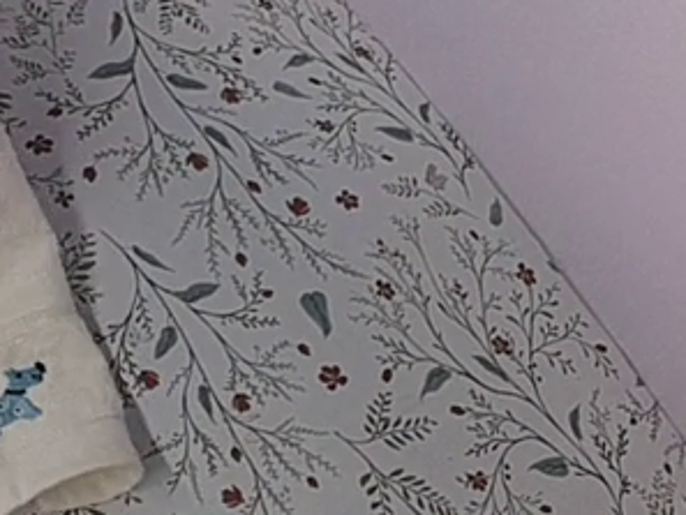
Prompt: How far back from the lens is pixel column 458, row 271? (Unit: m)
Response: 0.553 m

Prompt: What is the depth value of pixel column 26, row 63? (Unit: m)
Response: 0.509 m

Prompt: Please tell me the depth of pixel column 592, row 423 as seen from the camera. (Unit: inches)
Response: 20.4 in

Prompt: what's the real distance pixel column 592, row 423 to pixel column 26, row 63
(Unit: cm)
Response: 46.7 cm

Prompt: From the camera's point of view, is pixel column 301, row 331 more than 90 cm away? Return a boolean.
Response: False

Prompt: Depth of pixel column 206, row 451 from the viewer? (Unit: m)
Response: 0.403 m

